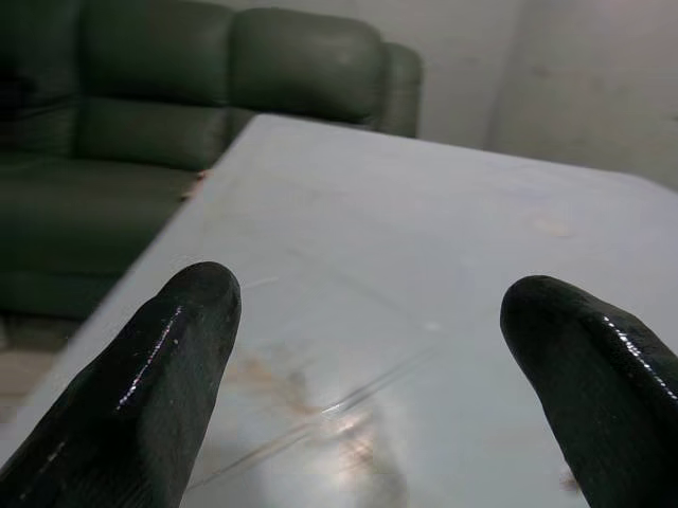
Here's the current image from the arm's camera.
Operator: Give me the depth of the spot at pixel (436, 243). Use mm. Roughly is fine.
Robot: 419
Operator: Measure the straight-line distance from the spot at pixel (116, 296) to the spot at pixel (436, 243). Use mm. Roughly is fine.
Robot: 281
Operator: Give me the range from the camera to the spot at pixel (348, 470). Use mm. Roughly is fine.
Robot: 192
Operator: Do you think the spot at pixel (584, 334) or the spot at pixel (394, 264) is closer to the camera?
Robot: spot at pixel (584, 334)
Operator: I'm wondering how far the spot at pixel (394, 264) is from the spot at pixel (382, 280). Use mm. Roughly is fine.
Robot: 32
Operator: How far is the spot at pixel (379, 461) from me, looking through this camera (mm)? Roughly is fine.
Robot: 198
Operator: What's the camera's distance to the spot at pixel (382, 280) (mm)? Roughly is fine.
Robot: 343
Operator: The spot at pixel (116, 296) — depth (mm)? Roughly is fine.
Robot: 275
